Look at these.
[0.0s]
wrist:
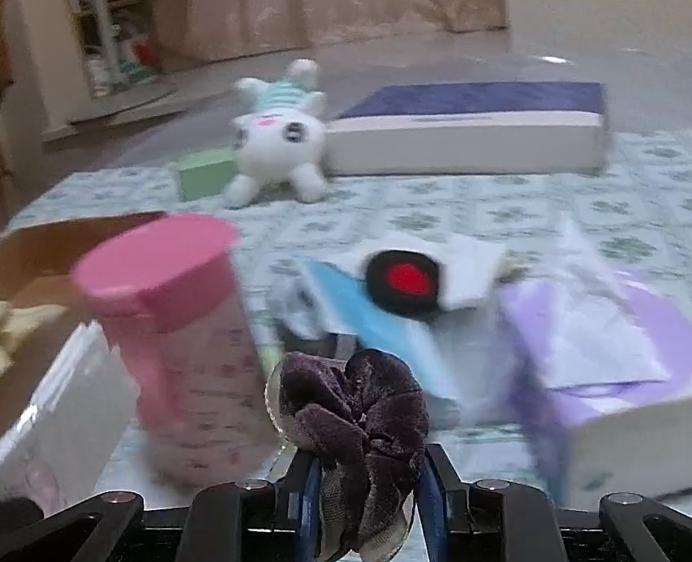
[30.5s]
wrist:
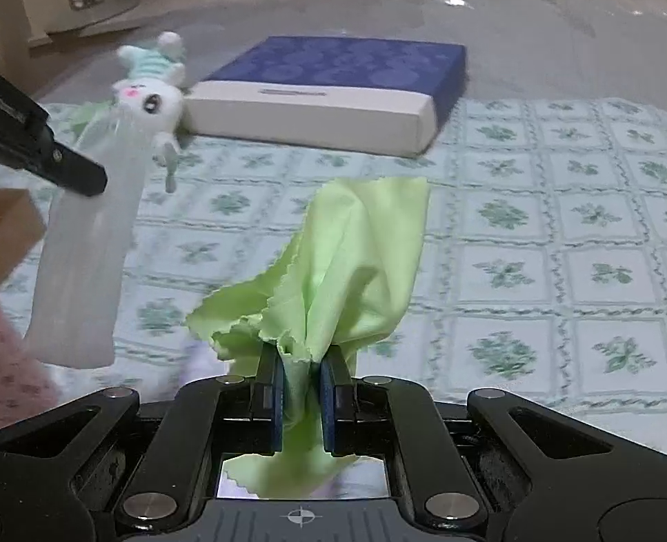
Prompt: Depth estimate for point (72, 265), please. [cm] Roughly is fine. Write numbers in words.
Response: Twenty-six centimetres

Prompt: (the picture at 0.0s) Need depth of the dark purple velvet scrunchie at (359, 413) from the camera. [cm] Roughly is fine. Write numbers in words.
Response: Fourteen centimetres

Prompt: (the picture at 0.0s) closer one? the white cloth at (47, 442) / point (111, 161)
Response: The white cloth at (47, 442)

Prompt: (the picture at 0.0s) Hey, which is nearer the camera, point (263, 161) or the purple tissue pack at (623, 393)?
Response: The purple tissue pack at (623, 393)

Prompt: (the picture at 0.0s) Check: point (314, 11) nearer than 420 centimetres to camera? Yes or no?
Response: Yes

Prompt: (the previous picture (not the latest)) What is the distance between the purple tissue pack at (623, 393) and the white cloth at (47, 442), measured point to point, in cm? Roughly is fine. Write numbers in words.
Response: Twenty-five centimetres

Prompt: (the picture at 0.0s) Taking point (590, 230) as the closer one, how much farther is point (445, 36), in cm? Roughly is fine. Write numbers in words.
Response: One hundred forty-seven centimetres

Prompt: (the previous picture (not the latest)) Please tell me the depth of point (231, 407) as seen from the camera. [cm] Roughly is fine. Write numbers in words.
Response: Thirty-three centimetres

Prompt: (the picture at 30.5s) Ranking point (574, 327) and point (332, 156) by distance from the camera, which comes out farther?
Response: Point (332, 156)

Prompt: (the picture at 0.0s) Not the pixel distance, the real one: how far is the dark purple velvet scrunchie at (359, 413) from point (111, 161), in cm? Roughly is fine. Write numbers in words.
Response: One hundred seven centimetres

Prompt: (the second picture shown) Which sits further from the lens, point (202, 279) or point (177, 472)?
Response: Point (202, 279)

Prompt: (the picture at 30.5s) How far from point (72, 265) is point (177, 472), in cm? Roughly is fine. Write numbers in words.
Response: Twenty-three centimetres

